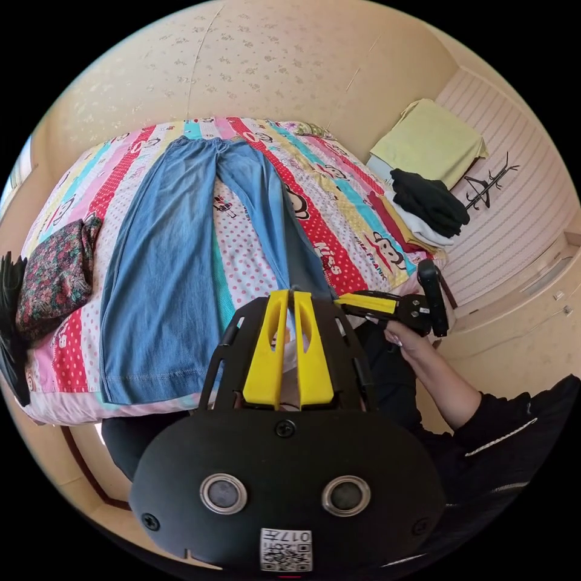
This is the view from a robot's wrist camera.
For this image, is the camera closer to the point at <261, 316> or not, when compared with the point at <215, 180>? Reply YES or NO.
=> YES.
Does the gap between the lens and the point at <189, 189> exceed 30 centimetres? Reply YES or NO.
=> YES.
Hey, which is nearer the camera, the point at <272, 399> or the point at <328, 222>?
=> The point at <272, 399>.
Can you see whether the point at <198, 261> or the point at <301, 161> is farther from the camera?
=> The point at <301, 161>.
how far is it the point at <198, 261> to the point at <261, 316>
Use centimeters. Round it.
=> Approximately 27 centimetres.
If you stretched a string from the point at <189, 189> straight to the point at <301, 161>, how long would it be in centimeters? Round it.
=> Approximately 59 centimetres.
